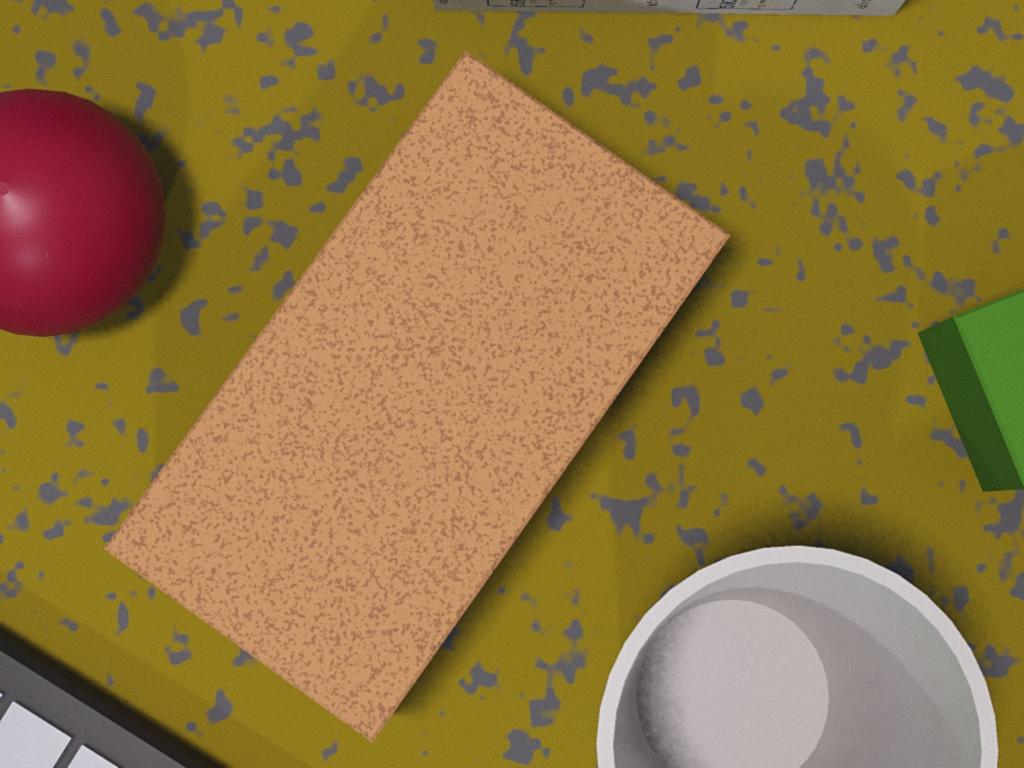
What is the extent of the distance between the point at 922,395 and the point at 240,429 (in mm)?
168

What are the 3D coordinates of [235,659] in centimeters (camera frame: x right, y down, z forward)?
(-6.7, 6.7, 40.3)

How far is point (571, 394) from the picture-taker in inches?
14.03

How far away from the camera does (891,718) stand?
35.6 centimetres

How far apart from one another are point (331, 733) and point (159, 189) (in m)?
0.136

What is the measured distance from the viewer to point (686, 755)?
0.398 meters

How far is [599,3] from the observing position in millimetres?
409

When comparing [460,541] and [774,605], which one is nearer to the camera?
[460,541]

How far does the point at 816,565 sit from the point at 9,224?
0.601 feet

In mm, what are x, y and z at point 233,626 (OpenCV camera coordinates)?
(-59, 51, 352)

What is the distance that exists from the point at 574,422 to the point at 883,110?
125 millimetres

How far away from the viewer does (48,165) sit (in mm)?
358

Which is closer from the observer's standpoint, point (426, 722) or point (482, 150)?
point (482, 150)

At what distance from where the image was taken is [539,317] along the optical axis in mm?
358

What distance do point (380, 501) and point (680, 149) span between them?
0.124m

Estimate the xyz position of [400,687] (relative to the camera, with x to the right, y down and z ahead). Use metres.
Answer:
(-0.024, 0.064, 0.351)

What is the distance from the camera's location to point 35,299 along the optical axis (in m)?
0.365

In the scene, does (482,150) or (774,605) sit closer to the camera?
(482,150)

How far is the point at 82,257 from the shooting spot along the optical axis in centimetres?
36.3

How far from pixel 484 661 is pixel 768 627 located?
0.226 ft

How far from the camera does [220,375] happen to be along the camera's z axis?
409 millimetres
